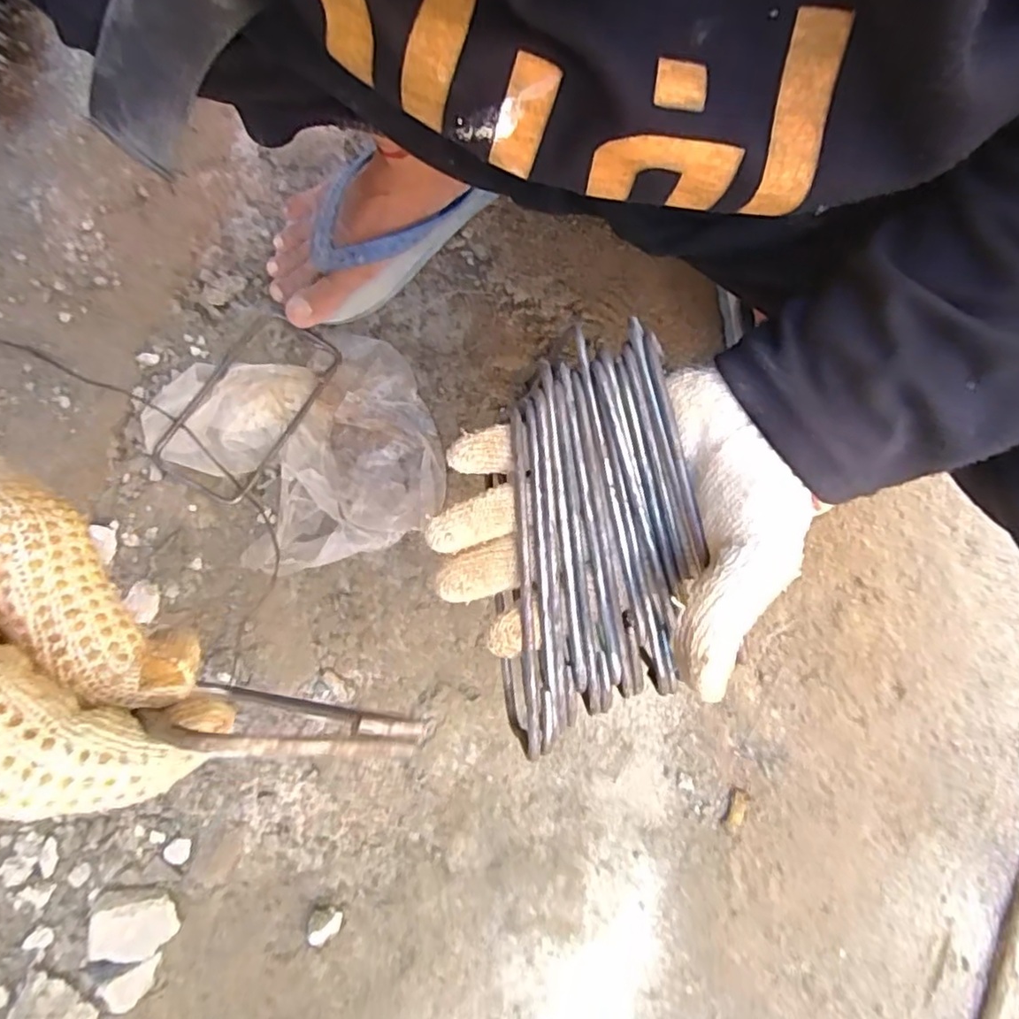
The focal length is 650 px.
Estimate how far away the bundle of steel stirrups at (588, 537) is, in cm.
27.8
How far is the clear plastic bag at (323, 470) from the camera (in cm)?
49.4
